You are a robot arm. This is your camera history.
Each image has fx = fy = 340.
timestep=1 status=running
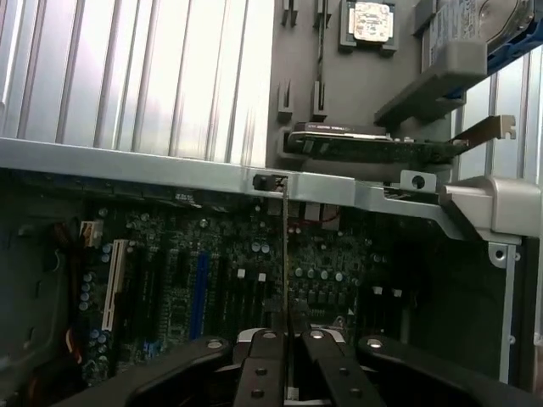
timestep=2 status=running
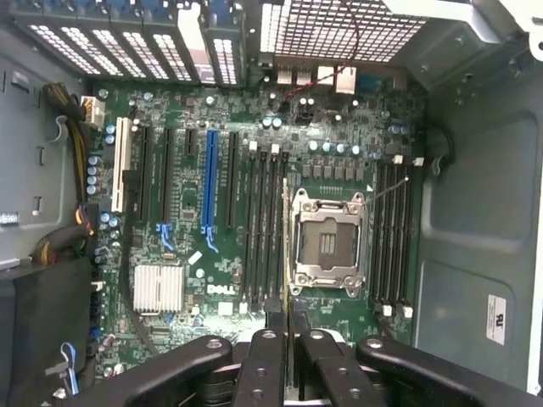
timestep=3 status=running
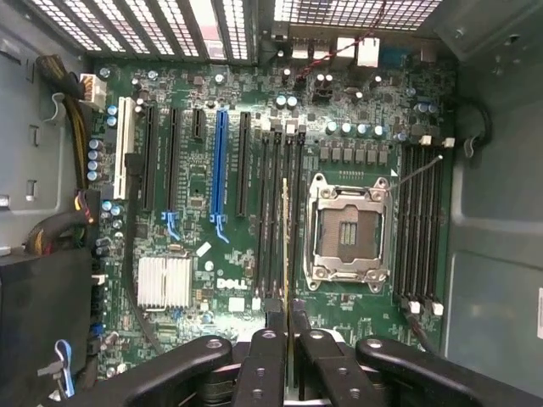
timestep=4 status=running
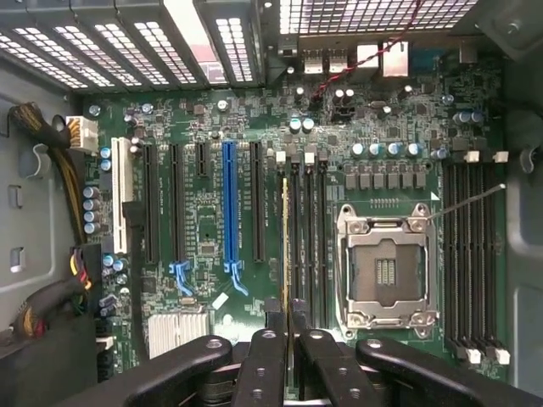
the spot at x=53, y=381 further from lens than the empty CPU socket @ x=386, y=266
No.

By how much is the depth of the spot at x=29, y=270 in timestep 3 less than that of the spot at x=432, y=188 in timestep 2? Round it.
12 cm.

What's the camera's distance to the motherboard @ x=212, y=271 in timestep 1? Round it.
About 33 cm.

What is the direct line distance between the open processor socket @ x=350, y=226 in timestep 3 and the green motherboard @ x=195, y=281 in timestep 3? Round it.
About 15 cm.

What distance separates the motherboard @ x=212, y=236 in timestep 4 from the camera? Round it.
About 26 cm.

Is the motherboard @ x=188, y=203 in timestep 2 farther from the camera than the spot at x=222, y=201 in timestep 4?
Yes.

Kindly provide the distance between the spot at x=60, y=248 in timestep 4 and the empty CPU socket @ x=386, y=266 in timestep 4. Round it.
About 24 cm.

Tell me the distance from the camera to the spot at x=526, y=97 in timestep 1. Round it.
About 40 cm.

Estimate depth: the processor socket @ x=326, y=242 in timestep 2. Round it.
About 32 cm.

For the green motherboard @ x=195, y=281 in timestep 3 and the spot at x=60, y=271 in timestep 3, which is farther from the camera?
The green motherboard @ x=195, y=281 in timestep 3.

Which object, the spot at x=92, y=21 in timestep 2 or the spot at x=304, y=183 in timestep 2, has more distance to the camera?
The spot at x=304, y=183 in timestep 2.

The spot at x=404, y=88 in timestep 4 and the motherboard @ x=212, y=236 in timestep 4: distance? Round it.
About 18 cm.

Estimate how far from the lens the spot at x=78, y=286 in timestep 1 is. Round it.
About 32 cm.

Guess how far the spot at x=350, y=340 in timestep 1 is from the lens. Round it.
About 34 cm.

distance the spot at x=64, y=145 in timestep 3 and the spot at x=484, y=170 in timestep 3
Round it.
About 34 cm.

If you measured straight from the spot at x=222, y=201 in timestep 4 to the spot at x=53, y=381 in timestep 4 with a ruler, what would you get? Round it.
About 15 cm.

